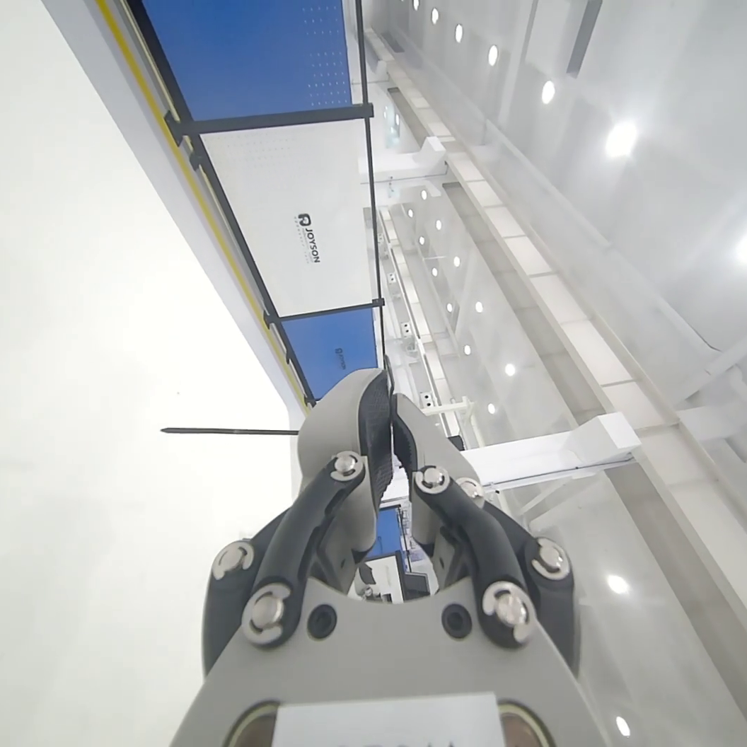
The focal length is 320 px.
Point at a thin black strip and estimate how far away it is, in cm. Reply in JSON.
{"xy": [361, 109], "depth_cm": 168.0}
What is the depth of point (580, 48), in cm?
350.4
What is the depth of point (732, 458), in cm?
247.4
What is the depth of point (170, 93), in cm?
152.1
